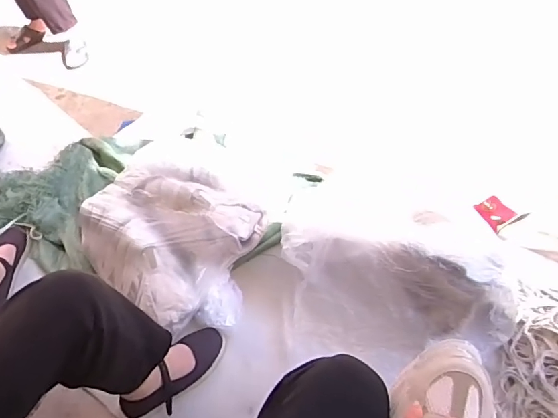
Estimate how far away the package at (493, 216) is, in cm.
110.9
